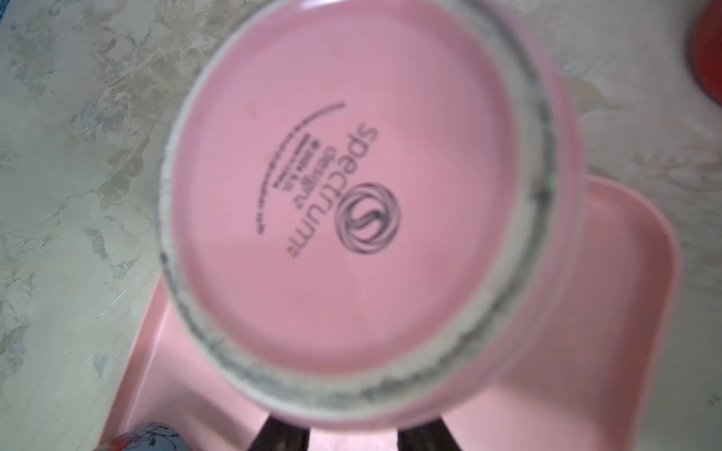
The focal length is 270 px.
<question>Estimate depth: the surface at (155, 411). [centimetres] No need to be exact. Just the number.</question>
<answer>19</answer>
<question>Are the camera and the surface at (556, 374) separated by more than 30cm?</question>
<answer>no</answer>
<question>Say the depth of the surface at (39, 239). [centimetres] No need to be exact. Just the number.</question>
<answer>25</answer>
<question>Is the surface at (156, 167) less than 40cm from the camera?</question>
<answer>yes</answer>
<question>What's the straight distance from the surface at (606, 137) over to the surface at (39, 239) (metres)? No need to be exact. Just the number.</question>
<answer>0.45</answer>
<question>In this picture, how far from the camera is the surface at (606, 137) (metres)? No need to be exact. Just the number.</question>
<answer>0.14</answer>
